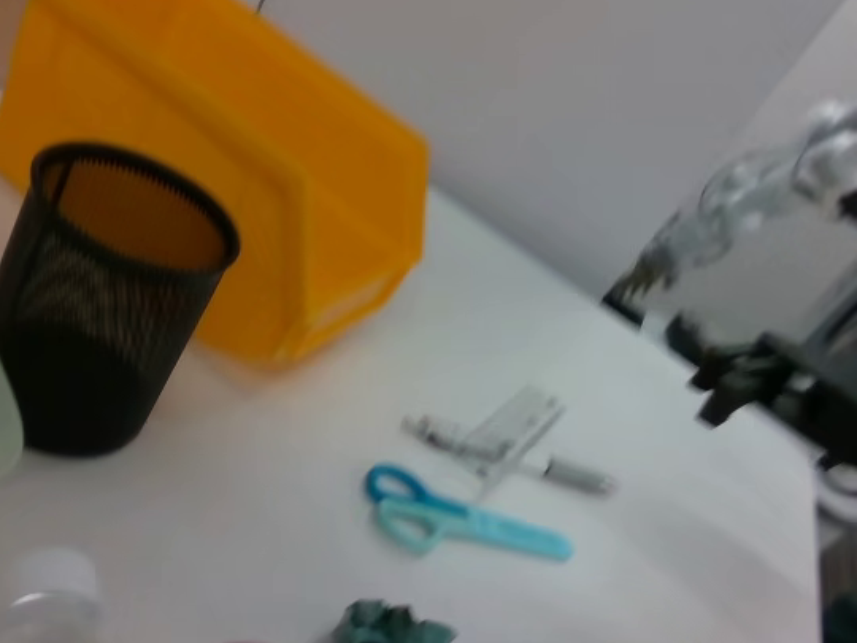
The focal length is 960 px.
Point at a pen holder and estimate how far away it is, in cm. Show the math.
Location: (118, 256)
Edges: (4, 254), (180, 352)
Apparent size = √((180 - 4)² + (352 - 254)²) = 201 px
Real size ≈ 7.6 cm
Depth = focal length · real size / apparent size = 960 · 7.6 / 201 = 36.3 cm
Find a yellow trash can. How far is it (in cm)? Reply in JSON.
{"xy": [138, 57], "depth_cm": 44.8}
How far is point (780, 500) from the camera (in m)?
0.69
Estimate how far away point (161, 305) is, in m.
0.36
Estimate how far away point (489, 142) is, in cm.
84.0
